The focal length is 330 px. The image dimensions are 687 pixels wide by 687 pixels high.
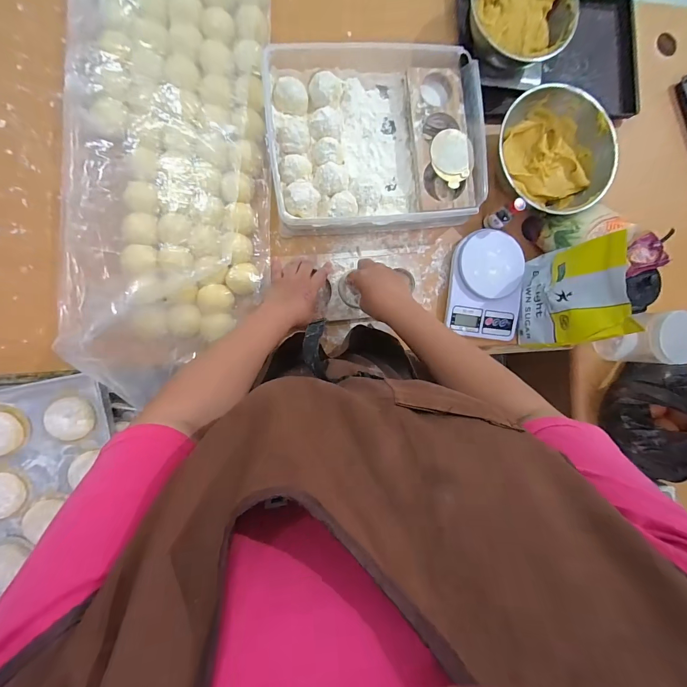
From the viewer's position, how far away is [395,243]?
24.50 inches

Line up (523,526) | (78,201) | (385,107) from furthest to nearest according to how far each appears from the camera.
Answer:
(385,107)
(78,201)
(523,526)

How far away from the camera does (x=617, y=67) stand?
683 mm

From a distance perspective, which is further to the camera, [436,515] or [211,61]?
[211,61]

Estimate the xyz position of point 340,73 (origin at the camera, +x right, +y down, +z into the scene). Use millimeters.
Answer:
(-6, -477, 590)

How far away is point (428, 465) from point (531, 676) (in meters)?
0.10

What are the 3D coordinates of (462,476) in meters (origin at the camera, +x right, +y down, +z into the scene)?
(0.070, 0.078, 0.196)

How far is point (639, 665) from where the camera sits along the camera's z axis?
13.7 centimetres

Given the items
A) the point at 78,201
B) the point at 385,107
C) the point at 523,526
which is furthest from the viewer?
the point at 385,107

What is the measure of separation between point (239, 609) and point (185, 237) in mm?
524

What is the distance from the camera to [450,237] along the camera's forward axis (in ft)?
2.10

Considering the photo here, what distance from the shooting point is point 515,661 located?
5.60 inches

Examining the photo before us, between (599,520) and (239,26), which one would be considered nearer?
(599,520)

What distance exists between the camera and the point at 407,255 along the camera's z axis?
0.61 m

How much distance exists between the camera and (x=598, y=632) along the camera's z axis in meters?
0.14

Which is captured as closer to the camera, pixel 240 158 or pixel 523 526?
pixel 523 526

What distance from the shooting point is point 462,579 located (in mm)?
164

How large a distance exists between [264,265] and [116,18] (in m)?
0.45

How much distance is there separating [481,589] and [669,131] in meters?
1.03

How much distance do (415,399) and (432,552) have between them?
0.10 metres

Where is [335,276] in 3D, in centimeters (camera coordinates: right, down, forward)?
(-1.3, -11.7, 58.8)

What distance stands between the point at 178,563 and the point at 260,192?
546mm

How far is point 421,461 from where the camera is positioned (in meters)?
0.20
